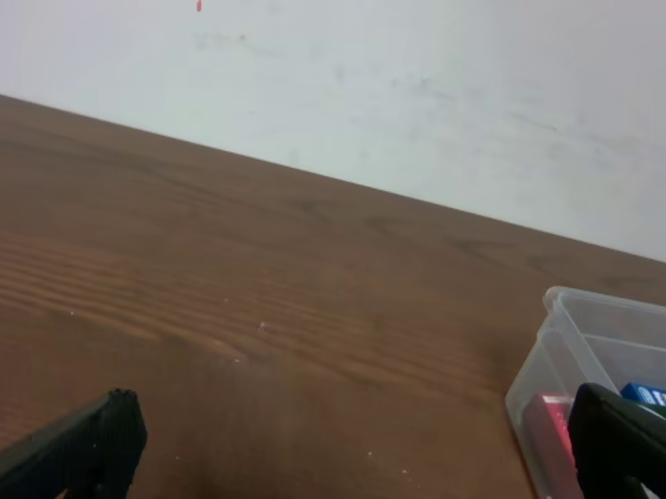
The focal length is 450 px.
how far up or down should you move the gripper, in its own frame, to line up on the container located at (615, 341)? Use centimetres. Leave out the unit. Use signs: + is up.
-13.1
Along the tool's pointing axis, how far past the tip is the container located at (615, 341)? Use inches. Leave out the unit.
7.6
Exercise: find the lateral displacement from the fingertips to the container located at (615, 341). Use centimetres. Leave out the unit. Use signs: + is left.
-19.6
